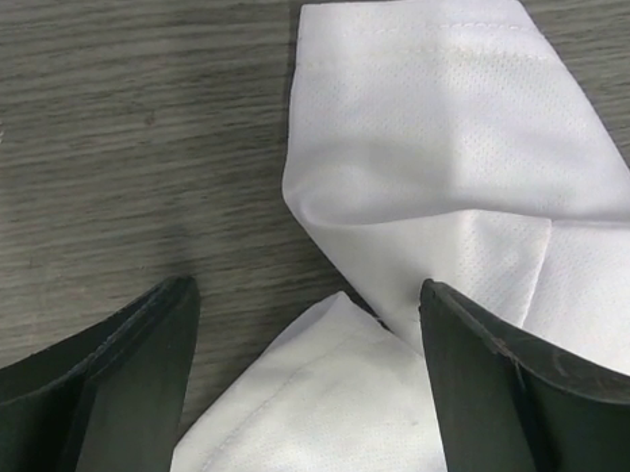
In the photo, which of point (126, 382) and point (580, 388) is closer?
point (580, 388)

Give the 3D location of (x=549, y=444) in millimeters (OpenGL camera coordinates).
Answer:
(31, -27, -69)

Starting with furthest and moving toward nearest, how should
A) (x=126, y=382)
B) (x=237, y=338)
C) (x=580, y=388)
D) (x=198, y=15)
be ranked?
(x=237, y=338) → (x=198, y=15) → (x=126, y=382) → (x=580, y=388)

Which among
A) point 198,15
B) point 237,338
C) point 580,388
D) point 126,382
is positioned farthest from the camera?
point 237,338

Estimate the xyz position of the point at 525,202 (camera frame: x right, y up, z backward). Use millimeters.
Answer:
(59, 9, -147)

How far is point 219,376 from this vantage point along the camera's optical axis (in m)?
0.160

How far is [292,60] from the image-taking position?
0.467 feet

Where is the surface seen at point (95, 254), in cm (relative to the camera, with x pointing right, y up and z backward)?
(-6.1, -0.5, -14.7)

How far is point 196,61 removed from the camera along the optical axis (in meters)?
0.139

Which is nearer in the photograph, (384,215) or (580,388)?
(580,388)

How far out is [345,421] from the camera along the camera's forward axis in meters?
0.166

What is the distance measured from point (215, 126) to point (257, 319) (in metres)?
0.057

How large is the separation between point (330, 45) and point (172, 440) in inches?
4.13

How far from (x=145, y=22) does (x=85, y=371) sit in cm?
9.3

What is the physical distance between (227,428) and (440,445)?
0.068 meters

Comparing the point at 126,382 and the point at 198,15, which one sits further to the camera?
the point at 198,15

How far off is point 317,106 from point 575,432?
10.2 cm

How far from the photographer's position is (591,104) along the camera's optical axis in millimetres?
157

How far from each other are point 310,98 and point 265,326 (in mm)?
67

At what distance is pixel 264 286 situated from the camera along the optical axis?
0.156m

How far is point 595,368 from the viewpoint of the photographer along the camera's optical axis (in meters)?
0.084

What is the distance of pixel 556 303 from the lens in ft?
0.481

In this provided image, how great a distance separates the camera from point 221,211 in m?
0.149
